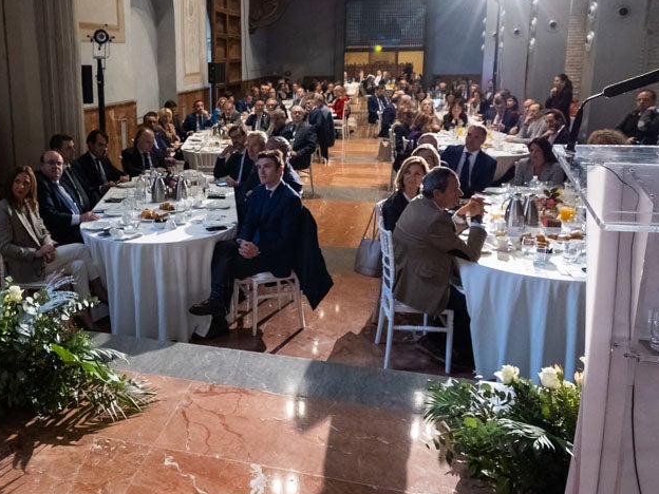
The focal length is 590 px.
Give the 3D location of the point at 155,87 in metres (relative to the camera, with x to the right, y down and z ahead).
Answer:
(-3.23, -2.96, 10.32)

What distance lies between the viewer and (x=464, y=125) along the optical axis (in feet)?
33.1

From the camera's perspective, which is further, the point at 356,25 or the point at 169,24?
the point at 356,25

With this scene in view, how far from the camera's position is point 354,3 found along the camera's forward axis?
21.8 meters

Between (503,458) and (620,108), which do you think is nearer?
(503,458)

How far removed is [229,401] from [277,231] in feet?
5.32

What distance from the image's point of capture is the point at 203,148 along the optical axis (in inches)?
313

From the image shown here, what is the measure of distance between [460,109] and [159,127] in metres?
5.20

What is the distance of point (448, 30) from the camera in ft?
73.9

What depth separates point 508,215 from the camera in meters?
4.01

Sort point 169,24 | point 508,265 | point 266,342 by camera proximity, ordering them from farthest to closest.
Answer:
point 169,24, point 266,342, point 508,265

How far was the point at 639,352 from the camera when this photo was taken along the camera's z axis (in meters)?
1.77

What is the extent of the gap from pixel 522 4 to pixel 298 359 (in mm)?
12880

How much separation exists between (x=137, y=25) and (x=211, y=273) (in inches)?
271

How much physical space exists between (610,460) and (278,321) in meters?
3.01

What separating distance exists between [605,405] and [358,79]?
20167 mm

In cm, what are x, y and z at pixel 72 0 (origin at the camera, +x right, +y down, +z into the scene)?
(-284, -272, 592)

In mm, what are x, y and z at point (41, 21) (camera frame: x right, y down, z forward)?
(-3144, -2458, 5823)

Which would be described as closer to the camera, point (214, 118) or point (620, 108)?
point (620, 108)

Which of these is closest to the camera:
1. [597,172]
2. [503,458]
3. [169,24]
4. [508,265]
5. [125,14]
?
[597,172]

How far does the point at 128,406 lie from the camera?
2.77 meters

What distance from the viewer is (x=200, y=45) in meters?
11.8

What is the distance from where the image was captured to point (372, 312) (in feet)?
16.1
